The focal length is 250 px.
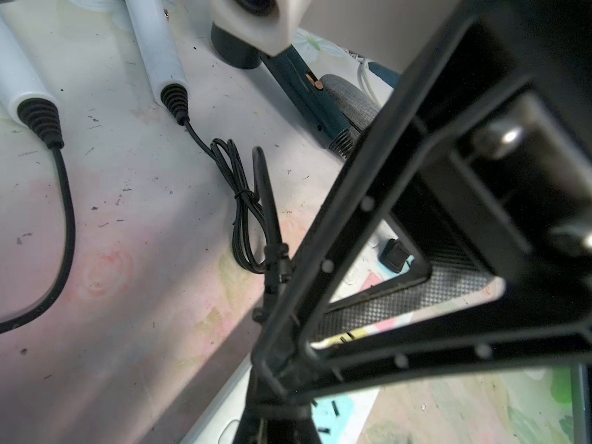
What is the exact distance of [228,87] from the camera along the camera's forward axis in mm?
265

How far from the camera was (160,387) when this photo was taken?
138mm

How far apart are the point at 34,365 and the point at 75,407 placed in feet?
0.11

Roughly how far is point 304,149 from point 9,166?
238 mm

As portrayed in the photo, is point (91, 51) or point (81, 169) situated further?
point (91, 51)

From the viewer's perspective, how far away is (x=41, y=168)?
6.42 inches

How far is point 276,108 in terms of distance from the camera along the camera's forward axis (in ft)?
0.92

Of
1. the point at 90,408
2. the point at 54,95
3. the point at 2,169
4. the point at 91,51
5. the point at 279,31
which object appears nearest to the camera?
the point at 279,31

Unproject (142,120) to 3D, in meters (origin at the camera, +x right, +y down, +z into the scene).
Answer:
(-0.135, -0.083, 0.210)

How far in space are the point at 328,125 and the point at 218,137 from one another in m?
0.11

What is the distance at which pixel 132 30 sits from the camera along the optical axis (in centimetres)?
24.8

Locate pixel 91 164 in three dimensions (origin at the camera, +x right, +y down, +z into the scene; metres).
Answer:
(-0.156, -0.041, 0.177)

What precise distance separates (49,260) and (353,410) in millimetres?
227

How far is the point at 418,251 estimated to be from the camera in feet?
0.24

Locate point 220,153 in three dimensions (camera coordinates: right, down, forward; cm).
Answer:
(-6.9, -5.7, 22.1)

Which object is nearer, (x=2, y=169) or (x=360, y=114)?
(x=2, y=169)

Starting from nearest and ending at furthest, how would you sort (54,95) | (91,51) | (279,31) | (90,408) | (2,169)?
(279,31) < (90,408) < (2,169) < (54,95) < (91,51)

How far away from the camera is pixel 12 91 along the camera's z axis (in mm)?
149

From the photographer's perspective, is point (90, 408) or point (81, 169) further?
point (81, 169)

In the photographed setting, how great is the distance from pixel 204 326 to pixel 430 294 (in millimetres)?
141

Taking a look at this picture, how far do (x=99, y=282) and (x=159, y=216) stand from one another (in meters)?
0.06

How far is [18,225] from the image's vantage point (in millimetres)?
144

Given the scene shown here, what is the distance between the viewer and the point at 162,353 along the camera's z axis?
14.6 centimetres
